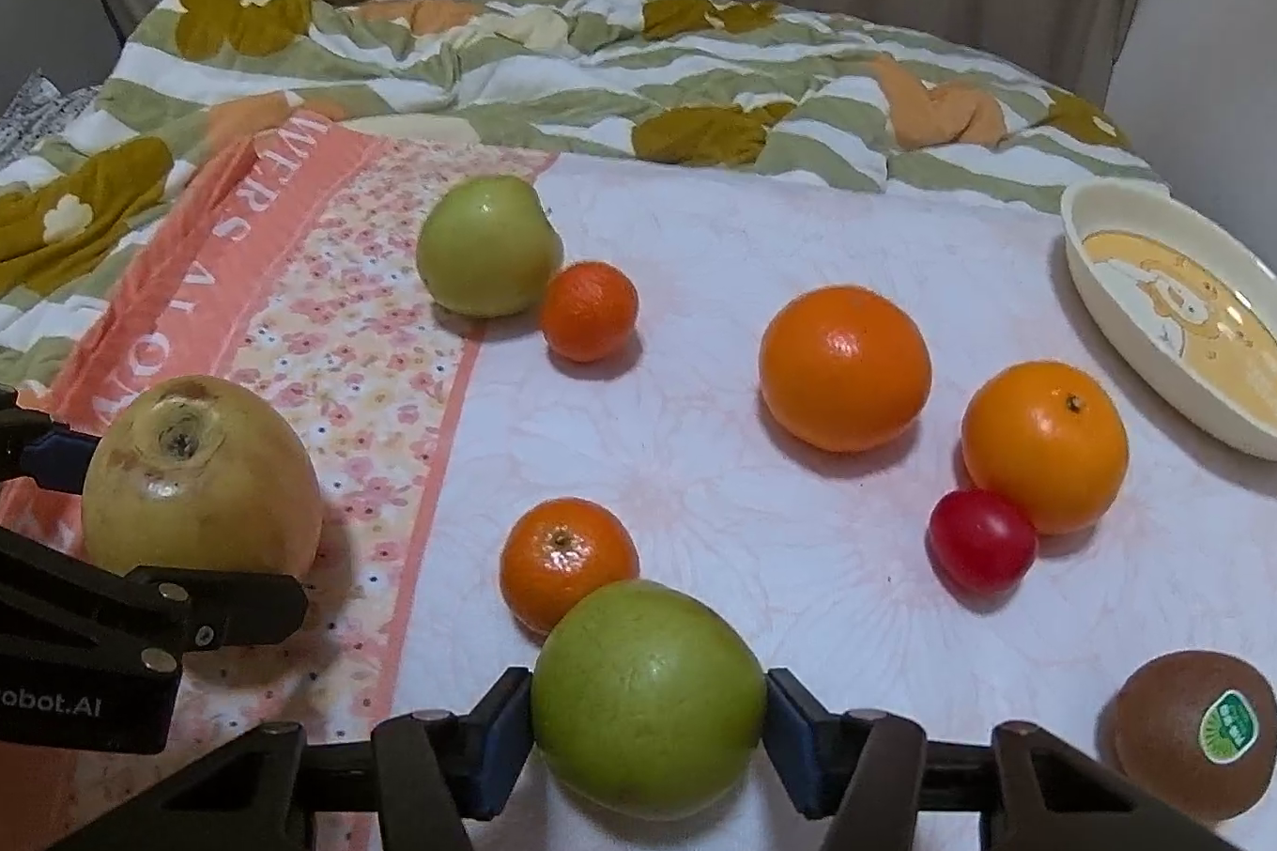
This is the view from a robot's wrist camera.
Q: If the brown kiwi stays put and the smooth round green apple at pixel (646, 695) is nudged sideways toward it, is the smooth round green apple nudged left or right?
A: right
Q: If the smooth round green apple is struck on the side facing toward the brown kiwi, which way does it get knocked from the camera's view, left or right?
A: left
